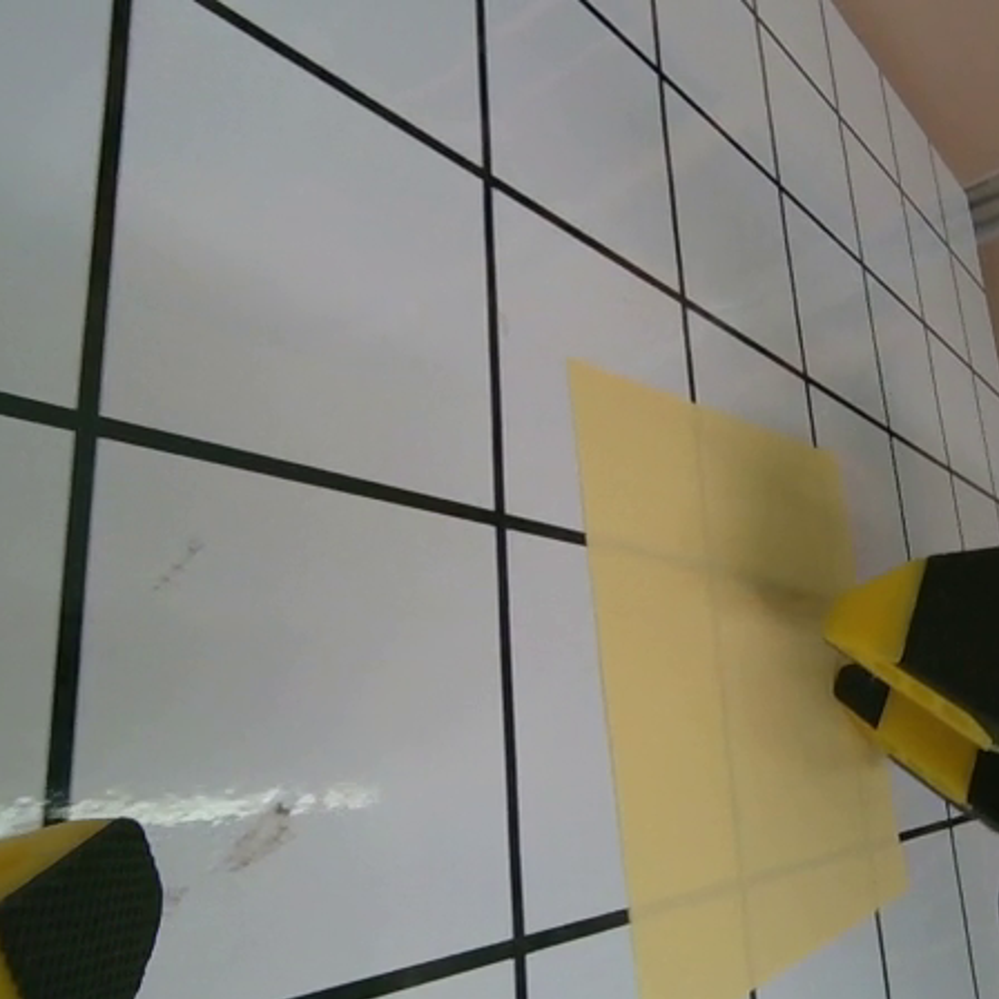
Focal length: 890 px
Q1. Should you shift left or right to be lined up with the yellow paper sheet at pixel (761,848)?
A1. right

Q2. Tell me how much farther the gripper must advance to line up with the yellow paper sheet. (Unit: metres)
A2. 0.143

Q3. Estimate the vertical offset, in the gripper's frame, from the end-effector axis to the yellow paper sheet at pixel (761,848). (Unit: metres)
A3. down: 0.144

